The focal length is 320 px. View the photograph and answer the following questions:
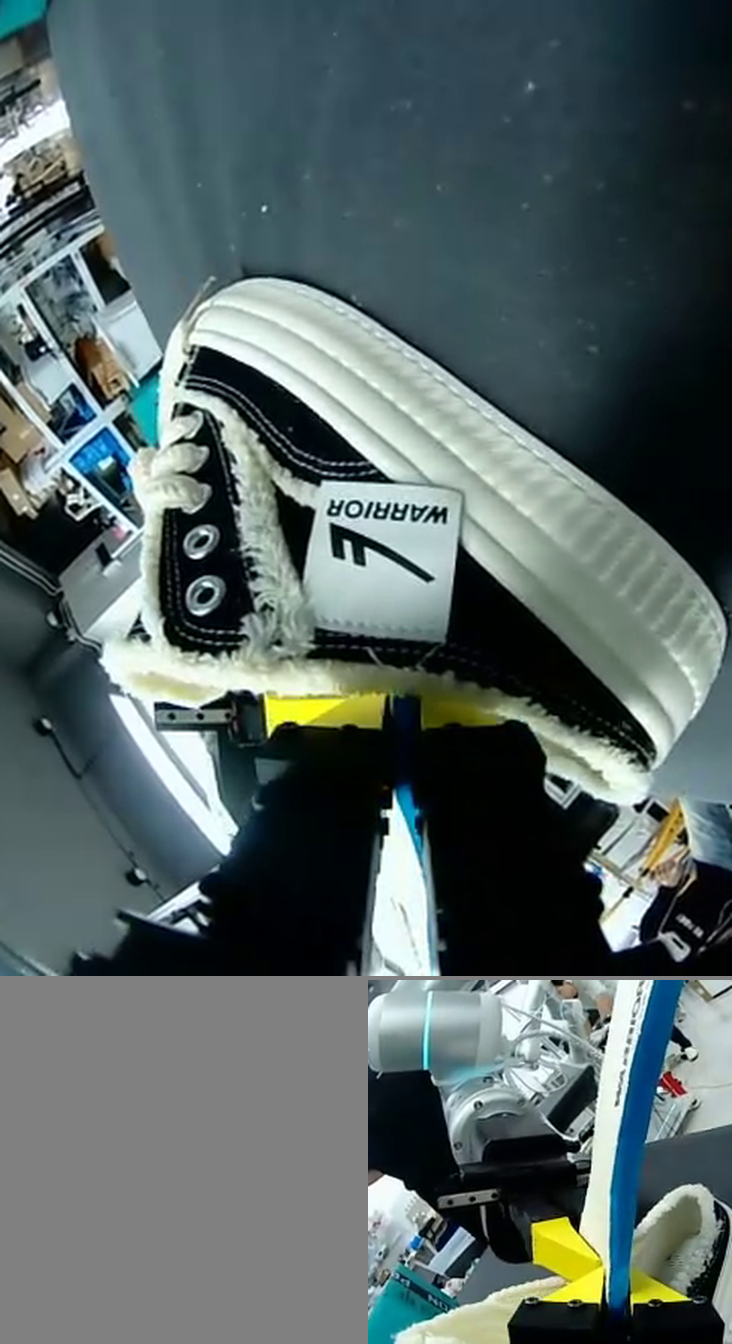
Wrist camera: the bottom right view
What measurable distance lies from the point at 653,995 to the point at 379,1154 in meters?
1.046

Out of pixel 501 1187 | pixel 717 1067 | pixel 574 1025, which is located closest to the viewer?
pixel 501 1187

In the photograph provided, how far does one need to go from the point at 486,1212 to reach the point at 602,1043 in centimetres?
205.3

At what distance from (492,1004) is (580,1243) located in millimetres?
288

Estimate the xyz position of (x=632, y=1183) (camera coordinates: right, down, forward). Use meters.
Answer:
(0.023, 0.006, 0.087)

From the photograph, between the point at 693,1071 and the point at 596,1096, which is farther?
the point at 693,1071

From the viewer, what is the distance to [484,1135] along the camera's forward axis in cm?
23.6

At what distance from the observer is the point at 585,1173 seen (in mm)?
220

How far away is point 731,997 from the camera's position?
9.137 ft

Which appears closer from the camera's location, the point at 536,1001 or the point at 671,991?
the point at 671,991

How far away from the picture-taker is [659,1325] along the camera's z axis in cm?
7.1

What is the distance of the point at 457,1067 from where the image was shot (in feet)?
1.112

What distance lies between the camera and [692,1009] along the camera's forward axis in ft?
12.308

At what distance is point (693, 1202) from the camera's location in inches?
5.97

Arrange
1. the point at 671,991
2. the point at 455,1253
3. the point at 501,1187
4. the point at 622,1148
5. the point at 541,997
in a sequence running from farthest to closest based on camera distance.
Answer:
the point at 455,1253 > the point at 541,997 > the point at 501,1187 > the point at 622,1148 > the point at 671,991

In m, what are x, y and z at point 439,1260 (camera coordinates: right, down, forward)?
(-0.619, 0.524, 1.593)

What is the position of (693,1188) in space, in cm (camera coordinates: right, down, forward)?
(7.5, 1.5, 15.4)

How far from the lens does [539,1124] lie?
256 millimetres

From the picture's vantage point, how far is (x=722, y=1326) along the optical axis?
0.216ft

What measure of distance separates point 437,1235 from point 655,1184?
4060 millimetres

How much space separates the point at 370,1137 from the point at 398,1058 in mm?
716

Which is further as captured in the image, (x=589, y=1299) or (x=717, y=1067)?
(x=717, y=1067)

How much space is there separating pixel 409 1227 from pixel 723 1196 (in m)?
4.560
